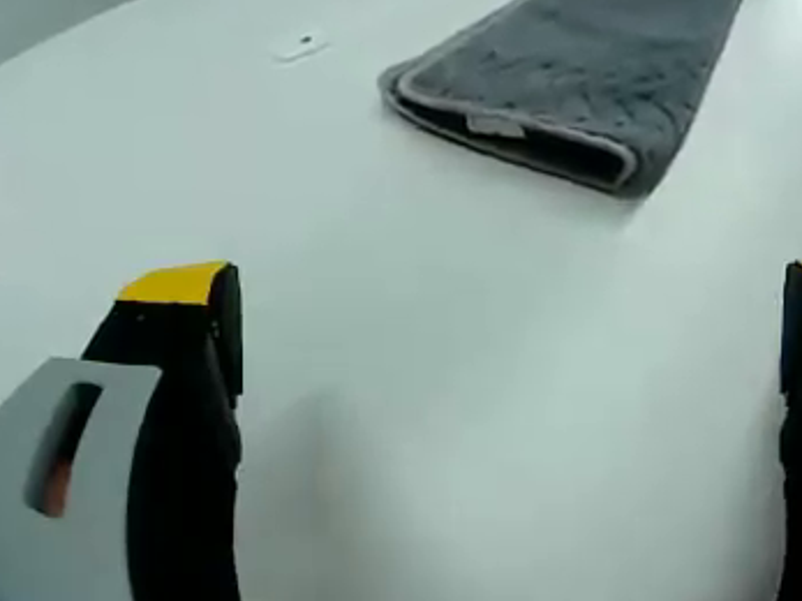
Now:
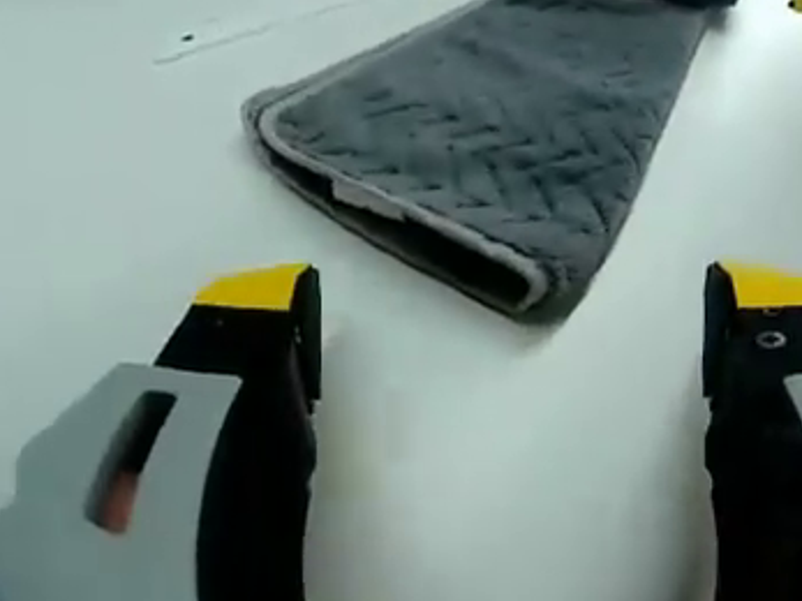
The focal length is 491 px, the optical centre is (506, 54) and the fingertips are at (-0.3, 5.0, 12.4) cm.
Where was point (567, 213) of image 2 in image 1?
[644, 119]
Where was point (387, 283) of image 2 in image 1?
[516, 183]
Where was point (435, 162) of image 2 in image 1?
[541, 97]
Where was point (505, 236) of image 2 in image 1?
[602, 131]
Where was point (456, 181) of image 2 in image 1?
[559, 107]
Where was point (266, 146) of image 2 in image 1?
[408, 103]
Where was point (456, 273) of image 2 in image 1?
[566, 167]
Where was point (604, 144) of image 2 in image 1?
[669, 72]
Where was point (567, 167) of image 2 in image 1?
[641, 89]
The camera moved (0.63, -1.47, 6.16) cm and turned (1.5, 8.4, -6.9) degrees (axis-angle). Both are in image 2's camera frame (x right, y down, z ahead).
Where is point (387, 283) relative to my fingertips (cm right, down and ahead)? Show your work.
Match in image 1: (516, 183)
Lens distortion: too large to triangulate
Depth ~ 14.6 cm
Right of the camera ~ -3.9 cm
Down from the camera ~ 7.5 cm
From the fingertips = (right, down, depth) - fingertips = (-3.9, 7.5, 14.6) - (-0.3, 5.0, 12.4) = (-3.6, 2.5, 2.2) cm
Between the fingers? no
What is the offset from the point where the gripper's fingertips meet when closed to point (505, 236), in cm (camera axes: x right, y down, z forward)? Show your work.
Match in image 1: (602, 131)
Lens distortion: small
With the camera's turn undone = (602, 131) rotated by (-1.5, -8.4, 6.9) degrees = (519, 149)
Parallax in y = 149 - 236 = -87 px
Pixels from centre = 149 - 54 = 95 px
Depth = (focal length * move down - pixels from centre * move ahead) / parallax = (491 * (-1.47) - 95 * 6.16) / (-87) = (-721.77 - 585.2) / (-87) = -1306.97 / (-87) = 15.0 cm
Right of the camera ~ 0.0 cm
Down from the camera ~ 5.9 cm
From the fingertips = (right, down, depth) - fingertips = (0.0, 5.9, 15.0) - (-0.3, 5.0, 12.4) = (0.3, 0.9, 2.6) cm
Between the fingers? no
